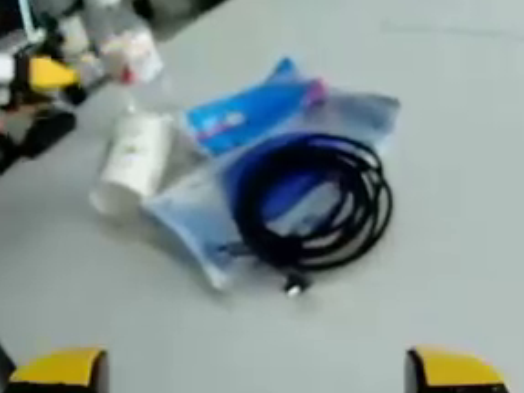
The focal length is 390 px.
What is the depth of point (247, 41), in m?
0.592
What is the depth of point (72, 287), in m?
0.286
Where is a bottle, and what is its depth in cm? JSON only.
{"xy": [123, 35], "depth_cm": 38.2}
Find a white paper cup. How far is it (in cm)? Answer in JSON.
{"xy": [143, 136], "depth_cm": 32.8}
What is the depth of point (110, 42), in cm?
38.3
